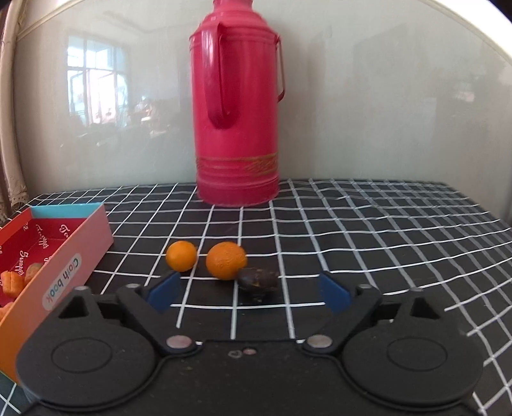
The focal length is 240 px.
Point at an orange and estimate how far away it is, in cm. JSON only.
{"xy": [226, 257], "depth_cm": 21.3}
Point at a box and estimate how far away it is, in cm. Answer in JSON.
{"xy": [70, 239], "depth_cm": 18.4}
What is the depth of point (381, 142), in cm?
46.8
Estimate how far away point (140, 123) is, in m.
0.447
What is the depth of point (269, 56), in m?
0.293
